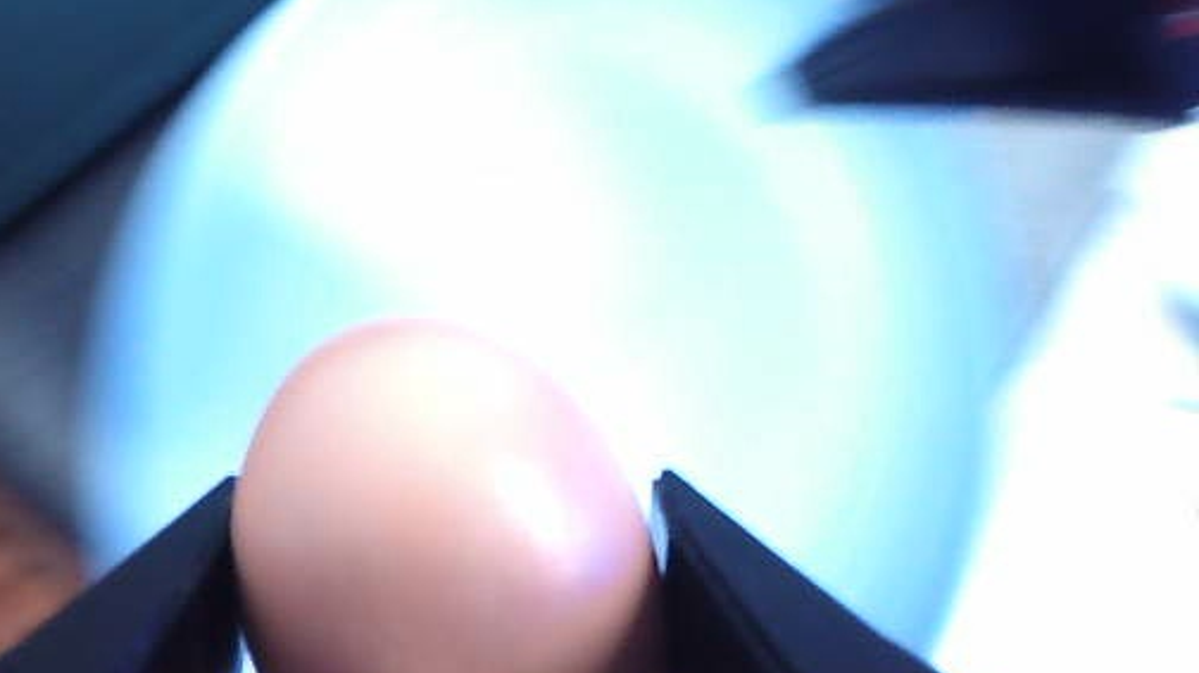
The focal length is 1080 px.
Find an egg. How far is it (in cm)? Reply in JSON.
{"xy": [446, 552], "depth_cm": 9.6}
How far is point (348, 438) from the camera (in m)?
0.103
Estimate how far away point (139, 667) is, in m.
0.086
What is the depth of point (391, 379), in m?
0.107
